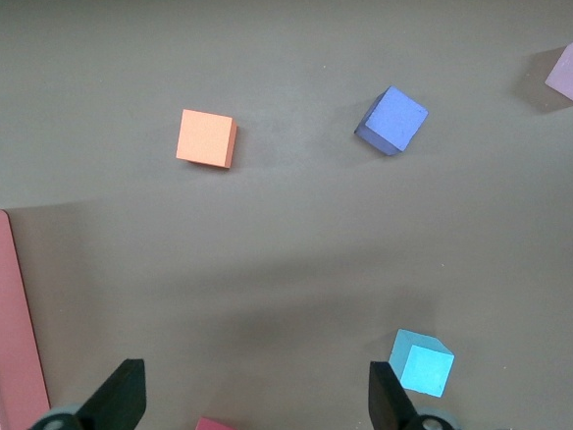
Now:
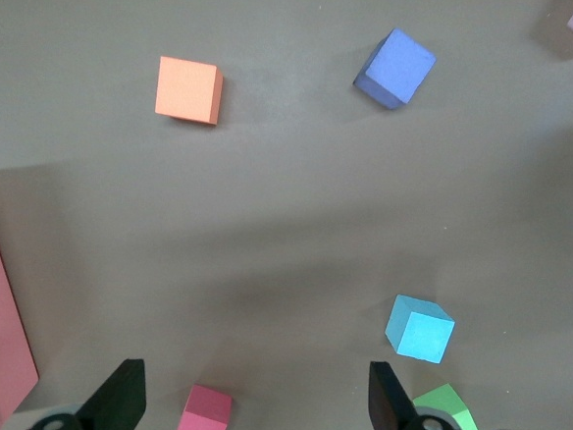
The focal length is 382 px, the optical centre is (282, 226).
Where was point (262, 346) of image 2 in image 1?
[268, 378]
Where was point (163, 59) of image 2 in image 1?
[185, 111]
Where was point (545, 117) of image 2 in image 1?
[531, 163]
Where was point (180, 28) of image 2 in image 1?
[199, 84]
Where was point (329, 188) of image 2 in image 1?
[332, 227]
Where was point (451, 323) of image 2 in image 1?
[451, 357]
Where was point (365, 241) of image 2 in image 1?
[367, 277]
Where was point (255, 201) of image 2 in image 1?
[264, 239]
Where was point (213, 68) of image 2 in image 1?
[229, 119]
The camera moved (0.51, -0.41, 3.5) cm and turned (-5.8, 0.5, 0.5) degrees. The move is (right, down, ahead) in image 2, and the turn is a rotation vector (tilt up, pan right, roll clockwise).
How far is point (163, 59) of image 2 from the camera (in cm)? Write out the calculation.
Same point in image 1: (185, 111)
Lens distortion: small
With the camera's turn undone = (185, 111) rotated by (5.8, -0.5, -0.5) degrees = (177, 68)
Shift in x = 177 - 163 = 14 px
Pixels from centre = 177 - 282 = -105 px
Depth = (focal length · move right - pixels from centre · move ahead) / shift = (382 · 0.51 - (-105) · 3.5) / 14 = (194.82 - (-367.5)) / 14 = 562.32 / 14 = 40.2 cm
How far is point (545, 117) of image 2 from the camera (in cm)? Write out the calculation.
Same point in image 1: (531, 163)
Lens distortion: small
With the camera's turn undone = (531, 163) rotated by (5.8, -0.5, -0.5) degrees = (531, 121)
Shift in x = 531 - 545 = -14 px
Pixels from centre = 531 - 282 = 249 px
Depth = (focal length · move right - pixels from centre · move ahead) / shift = (382 · 0.51 - 249 · 3.5) / (-14) = (194.82 - 871.5) / (-14) = -676.68 / (-14) = 48.3 cm
